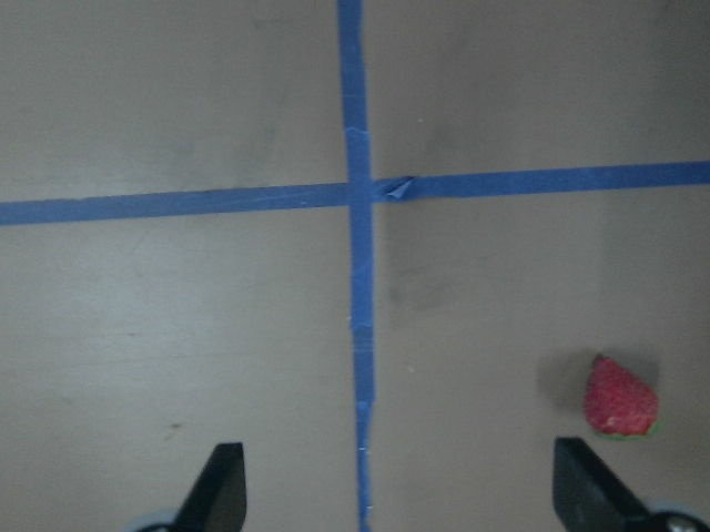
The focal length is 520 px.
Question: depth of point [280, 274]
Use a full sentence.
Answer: Measured from the camera, point [280, 274] is 22.9 cm away.

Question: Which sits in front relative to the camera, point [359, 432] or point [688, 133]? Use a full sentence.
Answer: Comparing how far point [359, 432] and point [688, 133] are from the camera, the nearer is point [688, 133].

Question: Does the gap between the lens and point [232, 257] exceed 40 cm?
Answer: Nope.

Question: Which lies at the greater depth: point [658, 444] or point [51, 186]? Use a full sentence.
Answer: For point [658, 444] versus point [51, 186], the deeper object is point [658, 444].

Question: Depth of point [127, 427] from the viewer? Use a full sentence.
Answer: In camera coordinates, point [127, 427] has a depth of 25.0 cm.

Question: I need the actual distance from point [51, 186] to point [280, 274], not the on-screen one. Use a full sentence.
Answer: Point [280, 274] lies at a distance from point [51, 186] of about 10.2 cm.

